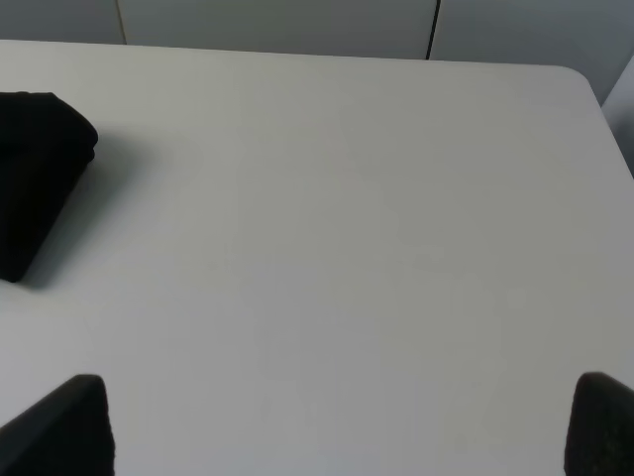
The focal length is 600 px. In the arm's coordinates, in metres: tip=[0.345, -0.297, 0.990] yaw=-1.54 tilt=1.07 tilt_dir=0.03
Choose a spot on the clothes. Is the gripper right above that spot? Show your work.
Clothes: pixel (34, 169)
Going straight down, the gripper lands: below the image
Offset right in the image ≈ -0.196 m
Offset up in the image ≈ 0.265 m
Image right, in the arm's axes = (cos(yaw), sin(yaw)) = (cos(-1.54), sin(-1.54)) = (0.031, -1.000)
Image up, in the arm's axes = (-sin(yaw), cos(yaw)) = (1.000, 0.031)
Move = offset right * image right + offset up * image up = -0.196 * (0.031, -1.000) + 0.265 * (1.000, 0.031) = (0.259, 0.204) m
New position = tip + move = (0.345, -0.297) + (0.259, 0.204) = (0.604, -0.093) m
Length of the move = sqrt(0.259^2 + 0.204^2) = 0.330 m
Lined up (within 0.02 m)? 0.330 >= 0.02, so no
